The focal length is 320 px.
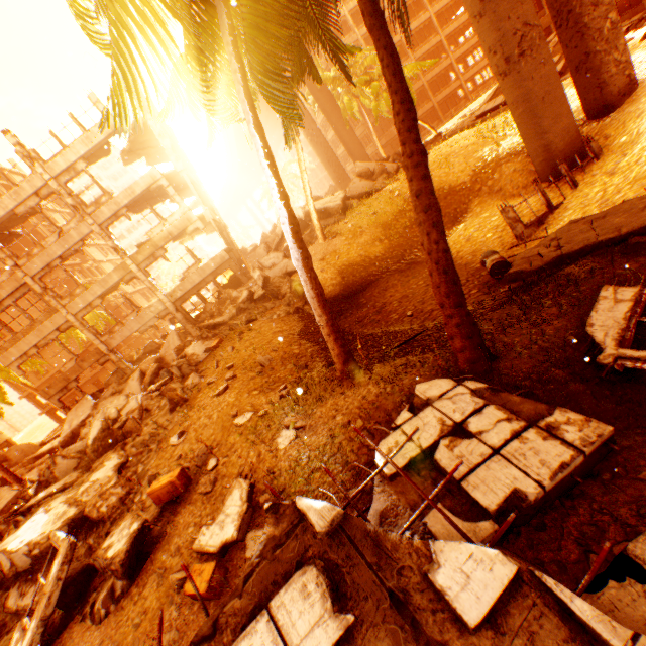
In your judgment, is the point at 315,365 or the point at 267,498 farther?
the point at 315,365

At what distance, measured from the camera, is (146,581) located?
550 cm

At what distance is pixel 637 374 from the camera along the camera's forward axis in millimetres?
4219

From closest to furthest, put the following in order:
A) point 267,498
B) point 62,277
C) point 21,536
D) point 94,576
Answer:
point 267,498
point 94,576
point 21,536
point 62,277

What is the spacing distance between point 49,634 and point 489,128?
27.0 meters

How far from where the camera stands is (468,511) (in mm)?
3256

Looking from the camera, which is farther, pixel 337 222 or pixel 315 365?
pixel 337 222

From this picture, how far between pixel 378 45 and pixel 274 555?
723 centimetres

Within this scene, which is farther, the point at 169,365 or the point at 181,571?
the point at 169,365

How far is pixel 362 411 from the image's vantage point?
5.50 m

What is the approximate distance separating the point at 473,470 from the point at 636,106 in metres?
15.6

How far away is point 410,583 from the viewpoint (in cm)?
248

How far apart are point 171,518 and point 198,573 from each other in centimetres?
225

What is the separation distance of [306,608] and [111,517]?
7.43 meters

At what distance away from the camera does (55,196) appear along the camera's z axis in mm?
51438

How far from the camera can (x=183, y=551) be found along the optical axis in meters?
5.49

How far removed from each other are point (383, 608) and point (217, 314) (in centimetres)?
1596

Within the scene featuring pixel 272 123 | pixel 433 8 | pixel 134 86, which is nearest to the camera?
pixel 134 86

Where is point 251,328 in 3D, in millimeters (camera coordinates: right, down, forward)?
(-3017, 235, 13695)

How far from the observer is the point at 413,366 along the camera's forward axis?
20.7 ft

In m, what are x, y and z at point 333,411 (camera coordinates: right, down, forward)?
(0.20, 1.70, 6.22)

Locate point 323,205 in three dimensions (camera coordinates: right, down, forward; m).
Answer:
(0.03, -7.43, 20.42)

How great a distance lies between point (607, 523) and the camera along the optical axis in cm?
304
